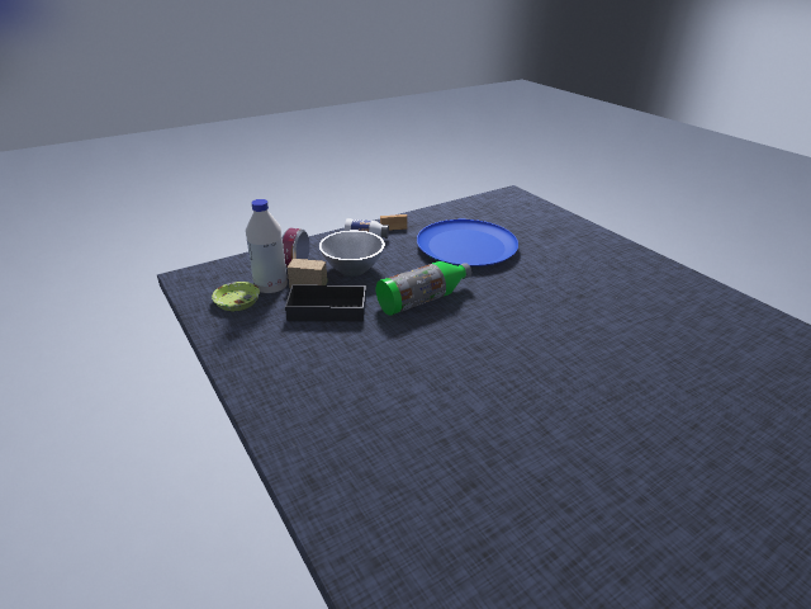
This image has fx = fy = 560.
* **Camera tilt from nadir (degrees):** 57
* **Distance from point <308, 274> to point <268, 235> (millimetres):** 112
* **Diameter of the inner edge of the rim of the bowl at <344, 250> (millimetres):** 127
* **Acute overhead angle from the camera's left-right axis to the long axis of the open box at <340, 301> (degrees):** 0
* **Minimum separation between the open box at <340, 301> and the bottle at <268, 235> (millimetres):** 43
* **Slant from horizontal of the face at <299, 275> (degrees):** 90
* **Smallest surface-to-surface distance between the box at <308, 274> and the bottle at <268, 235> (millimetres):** 9
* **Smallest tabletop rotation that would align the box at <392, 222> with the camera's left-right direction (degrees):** 10
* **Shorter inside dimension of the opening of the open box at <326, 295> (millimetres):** 73
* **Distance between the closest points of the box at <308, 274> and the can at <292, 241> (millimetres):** 10
